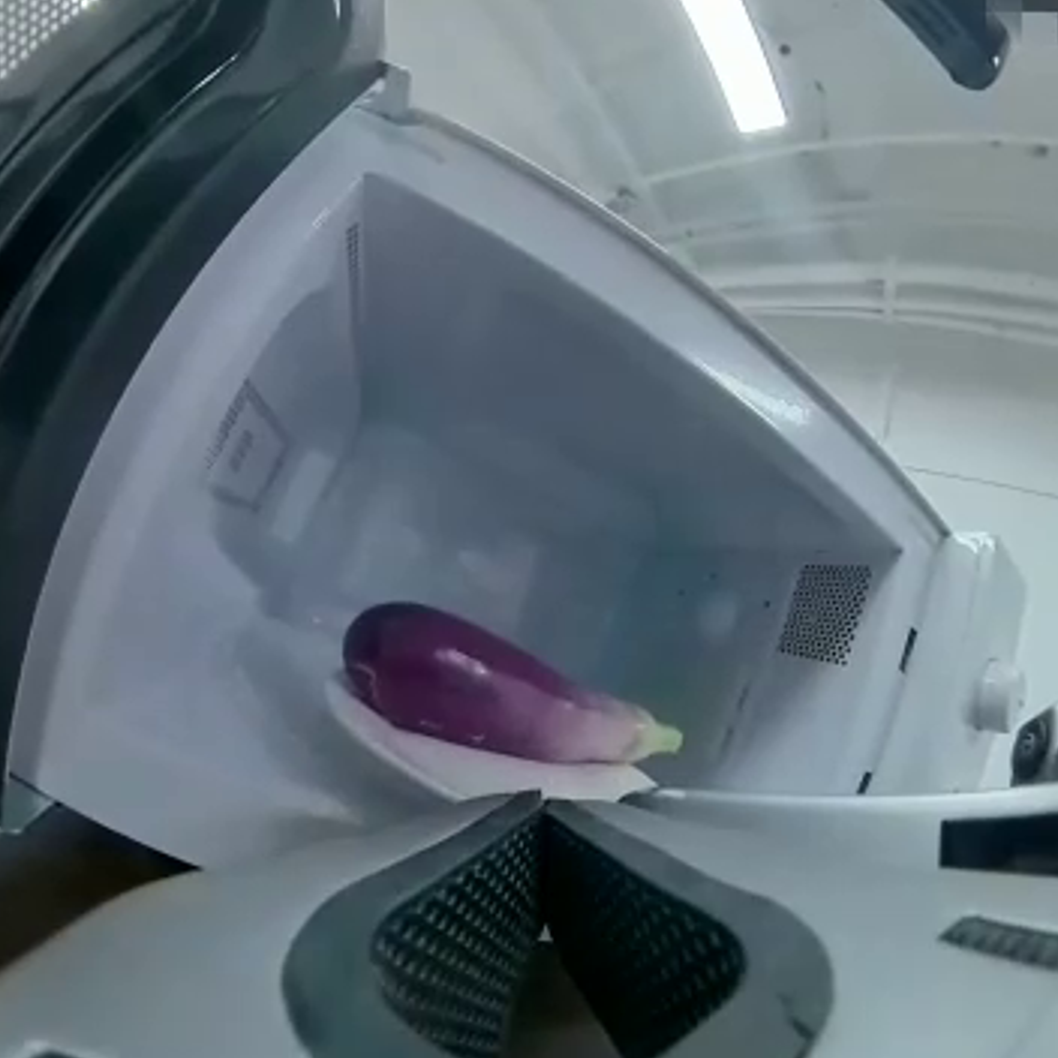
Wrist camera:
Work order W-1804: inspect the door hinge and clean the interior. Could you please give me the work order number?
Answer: W-1804
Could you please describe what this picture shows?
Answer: A gripper is in front of an open microwave that has an eggplant resting on a white plate inside it.
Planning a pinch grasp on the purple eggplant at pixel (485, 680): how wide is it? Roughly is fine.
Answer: 4 cm
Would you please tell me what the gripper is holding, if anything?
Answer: Nothing appears to be held
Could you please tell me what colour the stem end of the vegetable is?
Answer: The stem end is pale green.
